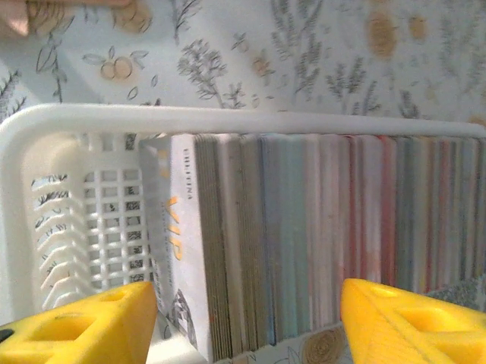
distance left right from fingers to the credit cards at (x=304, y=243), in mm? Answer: 23 millimeters right
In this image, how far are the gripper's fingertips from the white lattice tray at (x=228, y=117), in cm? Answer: 6.6 centimeters
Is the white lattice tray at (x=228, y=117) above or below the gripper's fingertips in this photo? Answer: above
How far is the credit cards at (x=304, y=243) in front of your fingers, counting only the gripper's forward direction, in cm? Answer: 2.8 centimeters
